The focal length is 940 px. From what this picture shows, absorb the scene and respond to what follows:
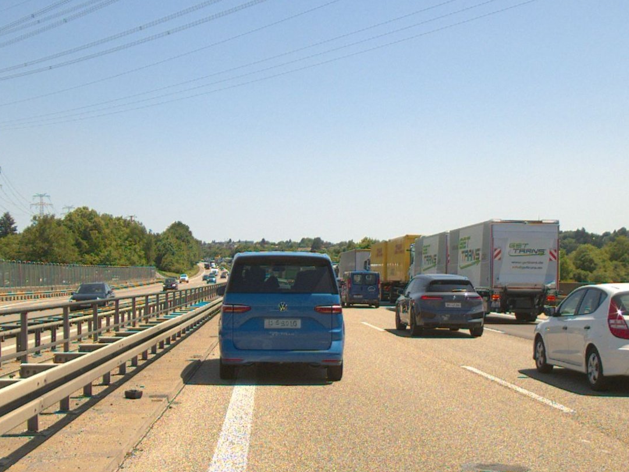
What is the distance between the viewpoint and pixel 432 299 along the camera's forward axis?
2572cm

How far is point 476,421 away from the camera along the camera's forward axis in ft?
33.3

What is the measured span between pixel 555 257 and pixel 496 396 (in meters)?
23.3

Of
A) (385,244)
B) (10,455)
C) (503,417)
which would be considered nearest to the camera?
(10,455)

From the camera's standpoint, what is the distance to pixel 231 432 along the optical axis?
928cm

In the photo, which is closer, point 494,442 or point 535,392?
point 494,442

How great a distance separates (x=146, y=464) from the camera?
755 cm

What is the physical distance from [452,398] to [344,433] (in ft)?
10.8

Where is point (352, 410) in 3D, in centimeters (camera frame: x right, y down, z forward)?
(44, 194, 1092)

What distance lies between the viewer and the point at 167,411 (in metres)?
10.5

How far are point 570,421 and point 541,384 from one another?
3764mm

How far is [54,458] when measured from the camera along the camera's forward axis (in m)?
7.31

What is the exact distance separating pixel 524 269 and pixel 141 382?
24.3m

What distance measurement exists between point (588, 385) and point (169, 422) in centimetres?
687

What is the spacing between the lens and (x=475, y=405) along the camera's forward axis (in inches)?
451

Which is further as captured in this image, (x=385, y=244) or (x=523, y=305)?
(x=385, y=244)

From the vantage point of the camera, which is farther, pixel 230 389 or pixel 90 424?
pixel 230 389

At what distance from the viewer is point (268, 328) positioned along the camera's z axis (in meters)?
13.3

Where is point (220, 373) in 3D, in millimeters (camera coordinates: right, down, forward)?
(-1521, 2120, 15071)

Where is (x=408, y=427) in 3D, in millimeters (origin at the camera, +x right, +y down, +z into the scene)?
(968, 1882, 9661)

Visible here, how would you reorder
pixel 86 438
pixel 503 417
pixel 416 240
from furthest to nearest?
pixel 416 240, pixel 503 417, pixel 86 438

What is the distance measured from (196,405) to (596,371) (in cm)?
598

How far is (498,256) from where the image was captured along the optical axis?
114ft
